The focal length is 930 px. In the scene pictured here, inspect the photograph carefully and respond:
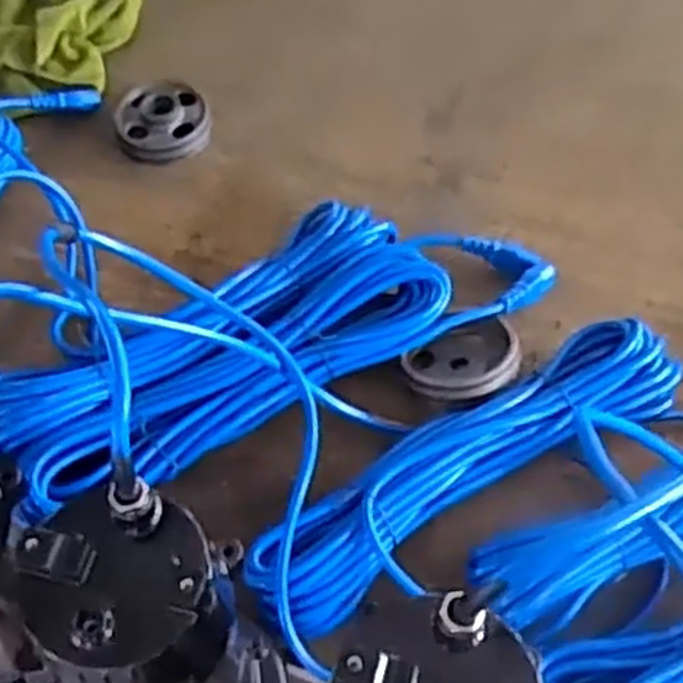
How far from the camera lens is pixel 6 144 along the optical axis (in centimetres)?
81.7

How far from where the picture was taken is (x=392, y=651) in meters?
0.381

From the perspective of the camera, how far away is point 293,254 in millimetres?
753

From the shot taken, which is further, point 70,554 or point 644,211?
point 644,211

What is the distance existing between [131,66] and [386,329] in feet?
1.507

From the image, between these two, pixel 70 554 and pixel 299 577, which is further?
pixel 299 577

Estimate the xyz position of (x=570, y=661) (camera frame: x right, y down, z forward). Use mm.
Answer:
(143, 200, 580)

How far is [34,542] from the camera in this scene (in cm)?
40.0

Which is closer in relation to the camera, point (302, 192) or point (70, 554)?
point (70, 554)

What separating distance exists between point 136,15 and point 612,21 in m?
0.485

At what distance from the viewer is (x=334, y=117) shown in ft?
3.028

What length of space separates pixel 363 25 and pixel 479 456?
535 mm

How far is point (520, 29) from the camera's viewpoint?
0.945m

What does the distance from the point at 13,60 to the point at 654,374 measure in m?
0.680

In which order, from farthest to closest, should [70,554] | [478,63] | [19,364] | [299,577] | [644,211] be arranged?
[478,63] → [644,211] → [19,364] → [299,577] → [70,554]

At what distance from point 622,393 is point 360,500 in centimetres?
21.3

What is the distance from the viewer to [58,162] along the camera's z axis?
867 mm

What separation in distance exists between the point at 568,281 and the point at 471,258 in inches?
3.47

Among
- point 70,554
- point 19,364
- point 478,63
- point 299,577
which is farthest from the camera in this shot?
point 478,63

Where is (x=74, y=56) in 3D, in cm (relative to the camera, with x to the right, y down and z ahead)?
(-27.1, -29.0, 94.8)

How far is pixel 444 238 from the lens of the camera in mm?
782

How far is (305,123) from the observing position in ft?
3.016

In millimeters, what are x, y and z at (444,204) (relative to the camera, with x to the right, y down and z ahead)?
(93, -123, 847)
